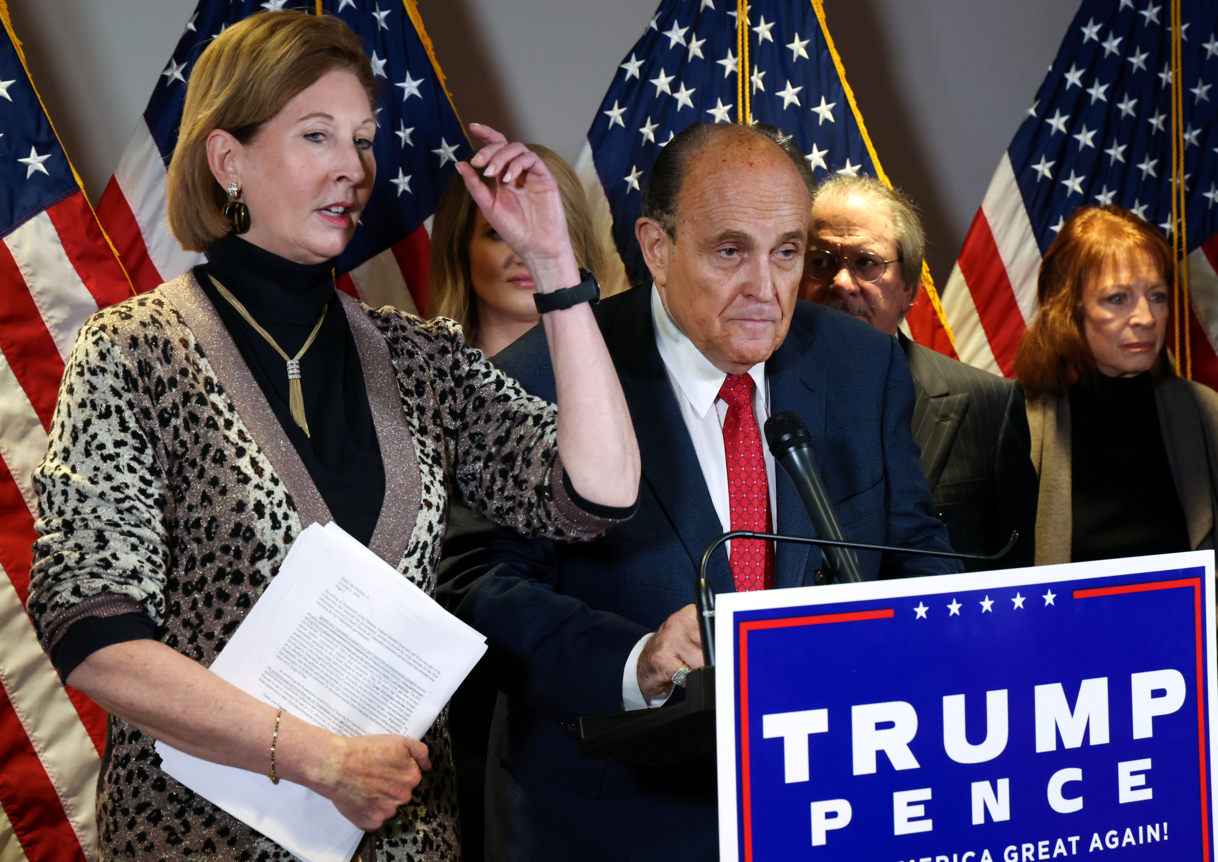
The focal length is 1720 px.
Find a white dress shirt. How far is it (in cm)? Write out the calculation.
Location: (705, 446)
Endpoints: (658, 292), (658, 705)
Apparent span = 705 − 292 = 413 px
Physical span ≈ 43.0 cm
Distance from the camera = focal length × physical span ÷ apparent span = 1720 × 43.0 ÷ 413 = 179.1 cm
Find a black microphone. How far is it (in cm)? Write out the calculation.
Location: (810, 487)
Endpoints: (777, 413), (852, 582)
Apparent span = √((852 − 777)² + (582 − 413)²) = 185 px
Physical span ≈ 14.9 cm
Distance from the camera = focal length × physical span ÷ apparent span = 1720 × 14.9 ÷ 185 = 138.5 cm
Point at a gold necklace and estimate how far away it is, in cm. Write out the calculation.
Location: (290, 360)
Endpoints: (213, 275), (309, 435)
Apparent span = √((309 − 213)² + (435 − 275)²) = 187 px
Physical span ≈ 17.2 cm
Distance from the camera = focal length × physical span ÷ apparent span = 1720 × 17.2 ÷ 187 = 158.2 cm
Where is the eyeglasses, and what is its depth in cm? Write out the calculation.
Location: (854, 263)
Endpoints: (804, 265), (899, 259)
Apparent span = √((899 − 804)² + (265 − 259)²) = 95 px
Physical span ≈ 14.1 cm
Distance from the camera = focal length × physical span ÷ apparent span = 1720 × 14.1 ÷ 95 = 255.3 cm
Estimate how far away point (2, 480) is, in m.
2.393
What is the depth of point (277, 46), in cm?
159.4
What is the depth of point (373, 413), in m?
1.620
